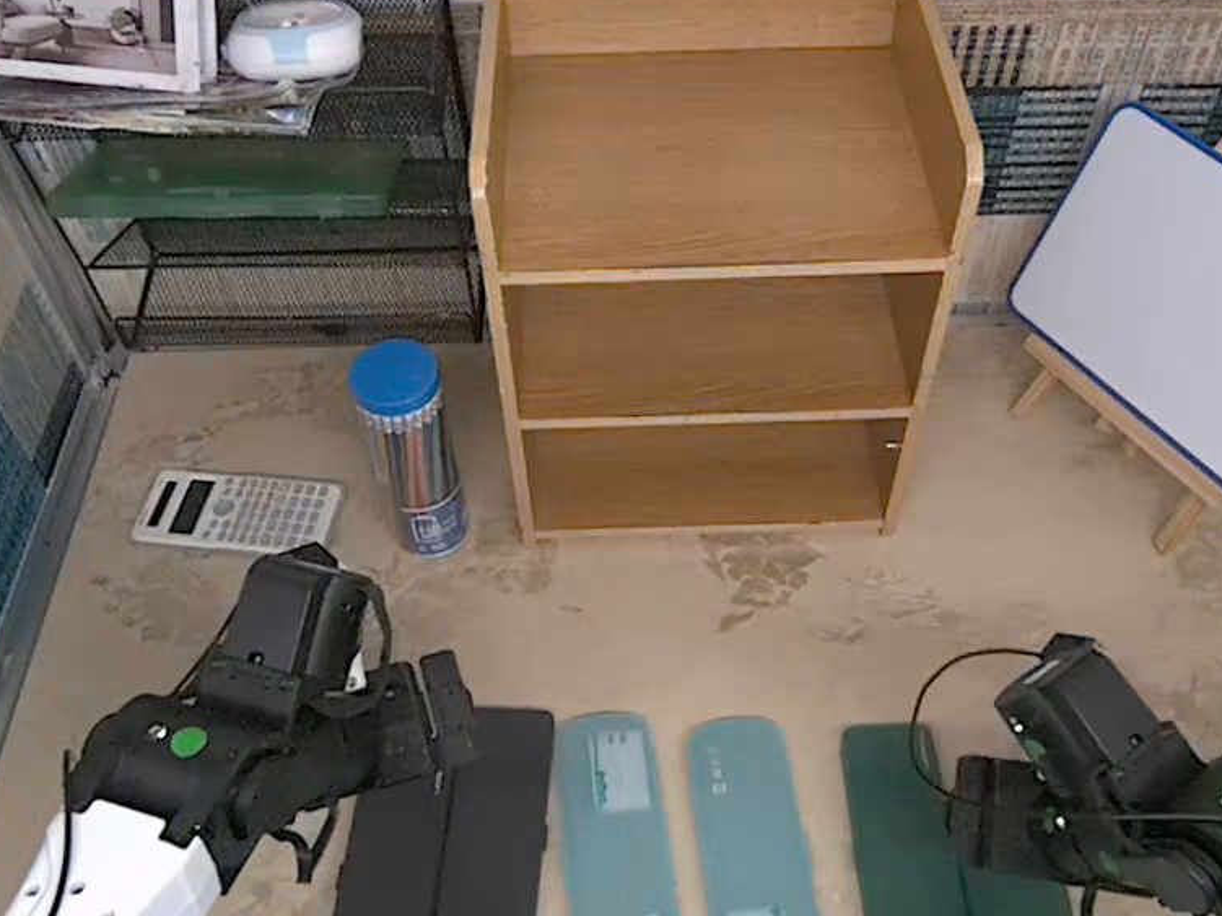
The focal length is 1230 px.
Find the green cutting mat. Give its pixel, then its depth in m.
(119, 174), 1.013 m
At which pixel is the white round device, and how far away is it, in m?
(292, 39), 0.887 m
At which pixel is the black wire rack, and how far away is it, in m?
(329, 233), 1.182 m
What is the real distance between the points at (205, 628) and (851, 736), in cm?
53.3
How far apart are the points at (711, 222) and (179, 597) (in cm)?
55.6
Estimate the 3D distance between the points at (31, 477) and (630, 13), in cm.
70.1
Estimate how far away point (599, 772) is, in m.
0.924
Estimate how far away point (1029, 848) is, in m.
0.731
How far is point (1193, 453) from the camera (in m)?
1.018
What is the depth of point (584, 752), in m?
0.933
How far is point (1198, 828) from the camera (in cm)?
56.6
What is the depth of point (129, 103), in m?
0.816
